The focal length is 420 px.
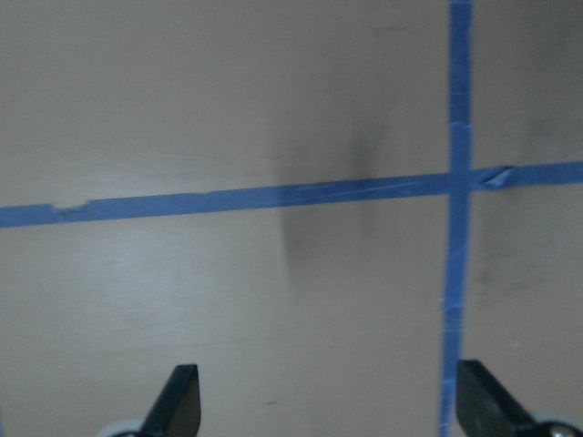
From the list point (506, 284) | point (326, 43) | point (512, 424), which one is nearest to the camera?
point (512, 424)

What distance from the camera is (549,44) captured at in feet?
0.59

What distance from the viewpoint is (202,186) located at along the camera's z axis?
197 mm

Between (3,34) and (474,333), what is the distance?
0.849 ft

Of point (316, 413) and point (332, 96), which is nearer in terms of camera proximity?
point (332, 96)

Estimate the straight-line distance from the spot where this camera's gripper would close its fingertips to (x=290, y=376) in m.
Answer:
0.06

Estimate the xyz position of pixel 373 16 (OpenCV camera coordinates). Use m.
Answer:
(0.034, -0.087, 0.180)

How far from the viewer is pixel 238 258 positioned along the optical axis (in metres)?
0.20

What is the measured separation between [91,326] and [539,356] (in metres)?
0.23

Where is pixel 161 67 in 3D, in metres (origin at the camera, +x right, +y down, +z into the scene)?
(-0.058, -0.067, 0.186)

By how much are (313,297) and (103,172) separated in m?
0.12

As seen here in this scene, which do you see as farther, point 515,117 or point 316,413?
point 316,413

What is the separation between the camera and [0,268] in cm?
20.7

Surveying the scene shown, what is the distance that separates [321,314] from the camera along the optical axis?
21.0 cm

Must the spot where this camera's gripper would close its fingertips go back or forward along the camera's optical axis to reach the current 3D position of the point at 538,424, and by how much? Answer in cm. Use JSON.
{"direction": "back", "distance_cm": 5.4}

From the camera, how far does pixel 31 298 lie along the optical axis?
0.21m

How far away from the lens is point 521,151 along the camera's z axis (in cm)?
19.1

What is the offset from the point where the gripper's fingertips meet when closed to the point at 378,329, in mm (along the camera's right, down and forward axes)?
(31, -3, 51)

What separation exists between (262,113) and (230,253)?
2.66 inches

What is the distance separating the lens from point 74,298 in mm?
210

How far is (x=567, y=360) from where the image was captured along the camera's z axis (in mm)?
213

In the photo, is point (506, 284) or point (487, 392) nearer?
point (487, 392)

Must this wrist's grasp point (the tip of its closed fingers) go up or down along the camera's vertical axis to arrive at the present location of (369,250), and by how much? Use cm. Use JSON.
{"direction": "up", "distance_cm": 4.3}

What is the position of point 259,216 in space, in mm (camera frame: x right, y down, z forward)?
(-16, -2, 200)

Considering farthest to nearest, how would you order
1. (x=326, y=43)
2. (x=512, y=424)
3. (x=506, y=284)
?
1. (x=506, y=284)
2. (x=326, y=43)
3. (x=512, y=424)

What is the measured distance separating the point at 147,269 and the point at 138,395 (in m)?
0.07

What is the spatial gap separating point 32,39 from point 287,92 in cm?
11.4
